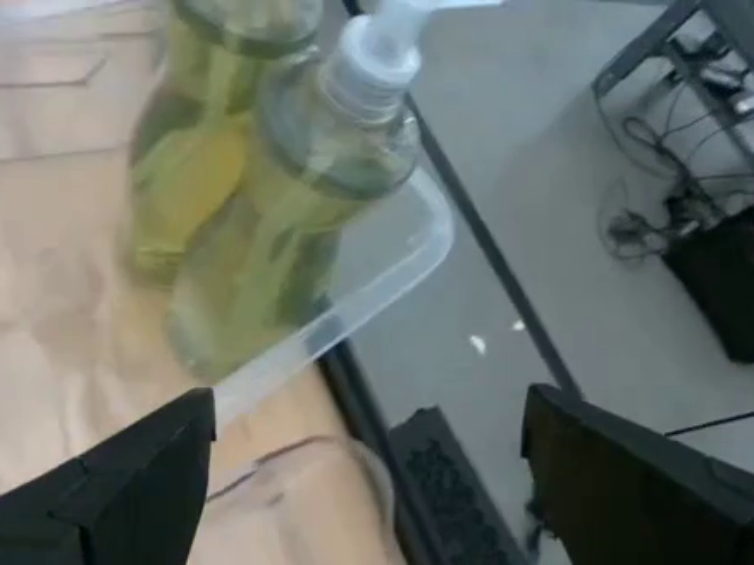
<question>Where do I need to move, side to side and up and down, to be pointing at the bottle at 334,138?</question>
<answer>left: 0.2 cm, then up: 4.5 cm</answer>
<question>What's the camera depth reading for the bottle at 334,138?</question>
<answer>approximately 18.8 cm</answer>
